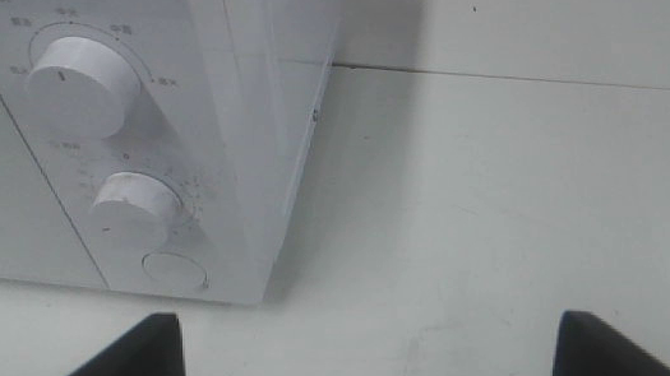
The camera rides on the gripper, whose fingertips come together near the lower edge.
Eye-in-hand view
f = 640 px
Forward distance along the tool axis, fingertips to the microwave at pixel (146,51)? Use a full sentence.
The along-axis distance from the fingertips to the microwave at pixel (146,51) works out to 14.3 centimeters.
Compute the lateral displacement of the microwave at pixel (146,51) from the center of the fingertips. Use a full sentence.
Centering the tool tip on the microwave at pixel (146,51) calls for a sideways translation of 7.9 centimeters left.
